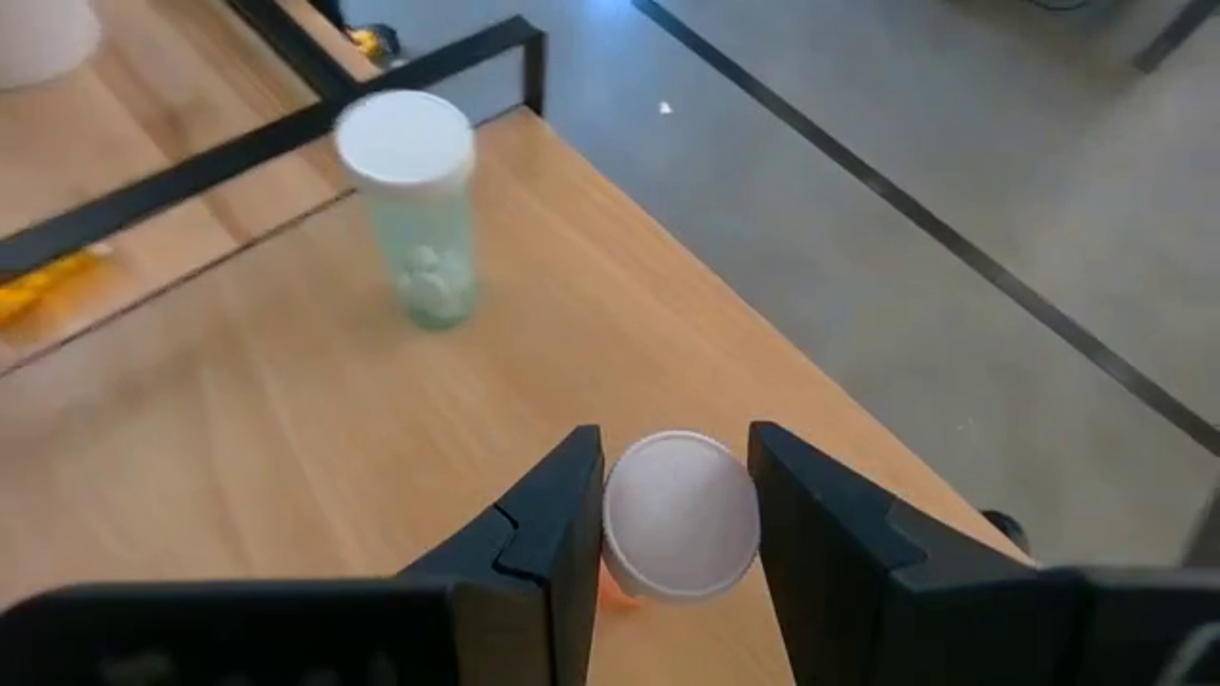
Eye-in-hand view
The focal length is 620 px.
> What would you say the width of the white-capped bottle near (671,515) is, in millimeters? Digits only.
23
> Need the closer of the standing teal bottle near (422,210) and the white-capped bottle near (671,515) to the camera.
white-capped bottle
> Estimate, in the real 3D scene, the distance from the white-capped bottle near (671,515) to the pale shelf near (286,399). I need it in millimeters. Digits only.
117
